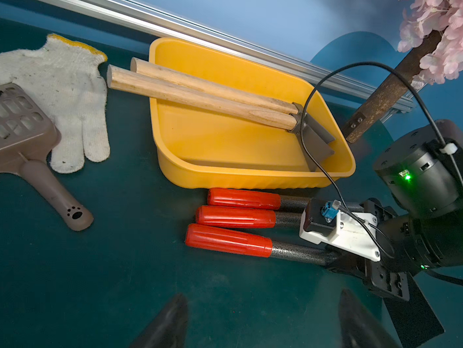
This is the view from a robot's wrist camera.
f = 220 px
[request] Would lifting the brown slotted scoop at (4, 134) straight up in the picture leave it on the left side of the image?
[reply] yes
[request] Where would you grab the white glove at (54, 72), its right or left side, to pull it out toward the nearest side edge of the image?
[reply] left
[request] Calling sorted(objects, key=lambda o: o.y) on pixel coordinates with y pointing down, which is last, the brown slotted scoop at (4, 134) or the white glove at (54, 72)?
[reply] the brown slotted scoop
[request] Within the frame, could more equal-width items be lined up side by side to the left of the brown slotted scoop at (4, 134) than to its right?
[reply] no
